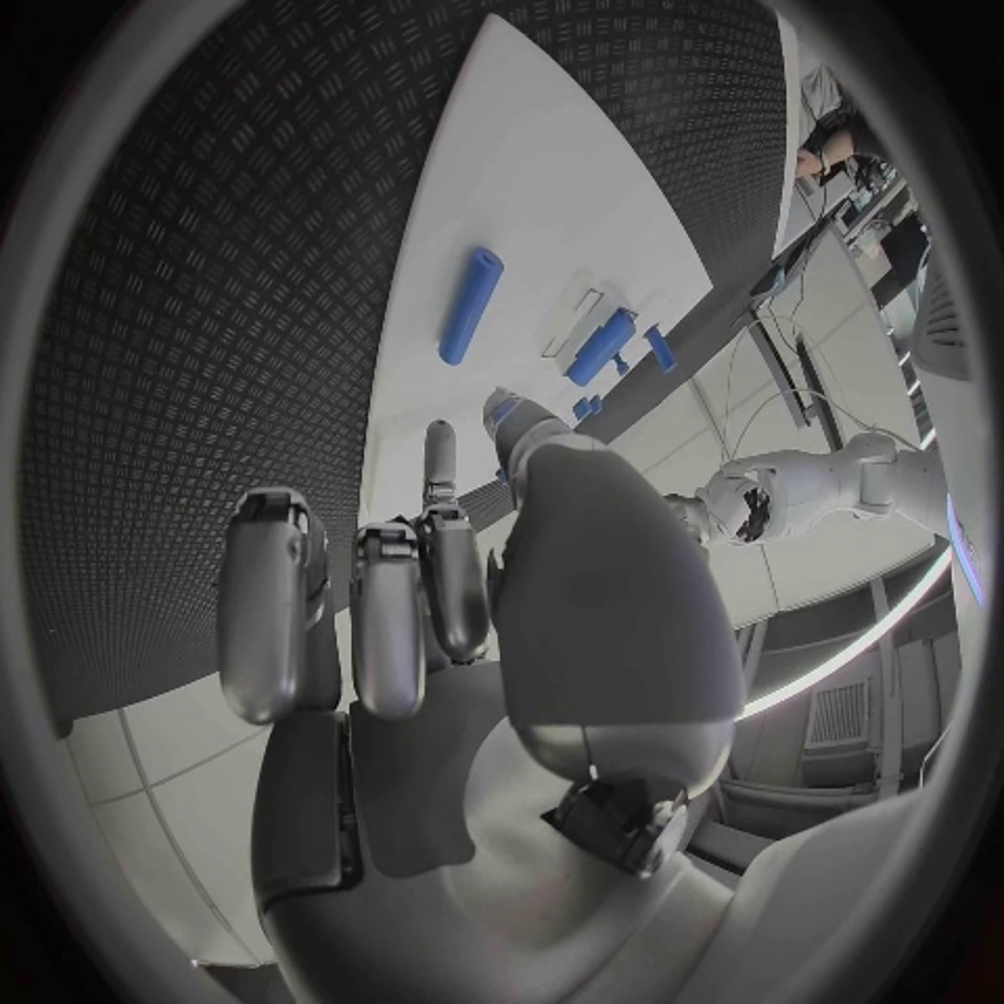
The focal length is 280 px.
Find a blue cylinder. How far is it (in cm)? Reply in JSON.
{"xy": [482, 272], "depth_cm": 10.1}
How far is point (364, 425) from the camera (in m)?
0.170
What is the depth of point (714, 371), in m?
1.215
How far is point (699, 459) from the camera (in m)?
1.446
